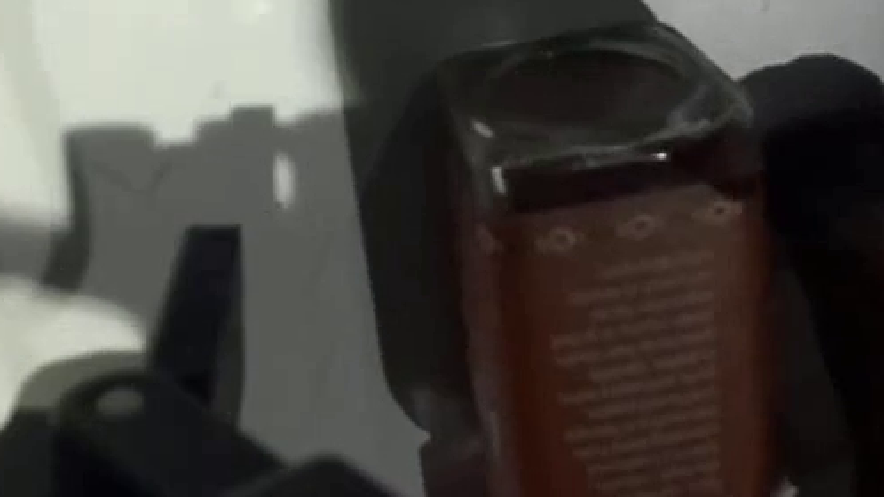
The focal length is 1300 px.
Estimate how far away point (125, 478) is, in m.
0.105
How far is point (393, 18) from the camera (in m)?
0.218
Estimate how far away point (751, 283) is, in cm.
19.2
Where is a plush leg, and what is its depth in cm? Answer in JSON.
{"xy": [881, 256], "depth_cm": 20.4}
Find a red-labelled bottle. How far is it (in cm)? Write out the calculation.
Position in the image: (618, 370)
Edge pixels: (461, 323), (770, 277)
Span in the image = √((770 − 461)² + (323 − 277)²) = 312 px
True span ≈ 4.7 cm
Depth = focal length × true span / span in the image = 1300 × 4.7 / 312 = 19.6 cm
